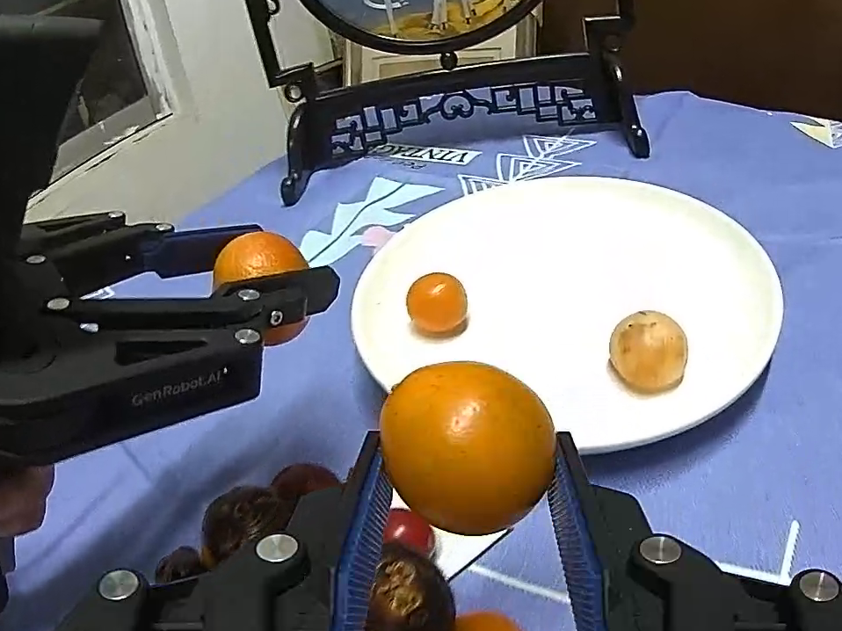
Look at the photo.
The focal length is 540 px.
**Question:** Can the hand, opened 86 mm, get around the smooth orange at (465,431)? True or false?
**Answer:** True.

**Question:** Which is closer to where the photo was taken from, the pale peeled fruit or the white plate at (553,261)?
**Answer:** The pale peeled fruit.

